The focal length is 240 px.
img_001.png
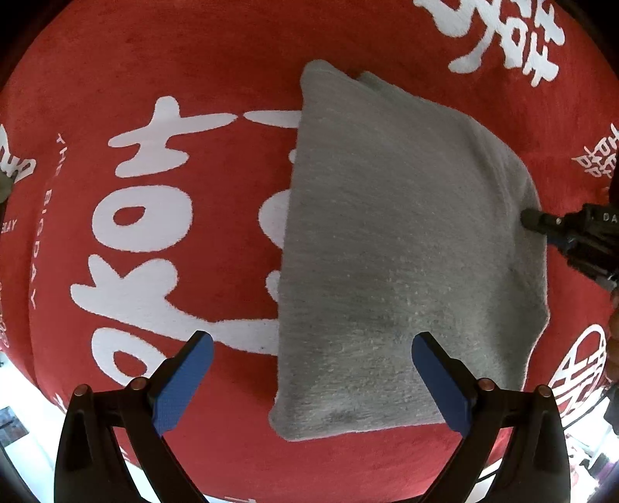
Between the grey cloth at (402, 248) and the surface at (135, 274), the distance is twenty-three centimetres.
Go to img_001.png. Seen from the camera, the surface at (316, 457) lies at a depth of sixteen centimetres.
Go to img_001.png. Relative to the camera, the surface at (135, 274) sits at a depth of eighteen centimetres.
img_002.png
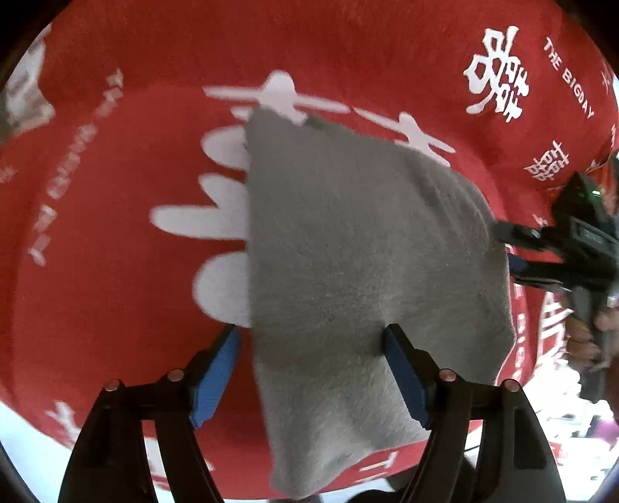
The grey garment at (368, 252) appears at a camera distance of fourteen centimetres.
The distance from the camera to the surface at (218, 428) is eleven centimetres.
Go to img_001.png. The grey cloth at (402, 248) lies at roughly fifteen centimetres from the camera.
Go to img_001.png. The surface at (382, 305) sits fourteen centimetres from the camera.
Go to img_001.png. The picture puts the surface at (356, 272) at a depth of fifteen centimetres.
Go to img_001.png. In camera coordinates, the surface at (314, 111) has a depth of sixteen centimetres.
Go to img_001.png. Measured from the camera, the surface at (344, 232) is fifteen centimetres away.
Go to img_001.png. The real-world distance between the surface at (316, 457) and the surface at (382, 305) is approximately fifteen centimetres.
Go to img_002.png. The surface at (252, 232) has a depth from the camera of thirteen centimetres.
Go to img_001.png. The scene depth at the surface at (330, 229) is fifteen centimetres.
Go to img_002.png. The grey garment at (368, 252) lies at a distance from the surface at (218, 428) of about fourteen centimetres.
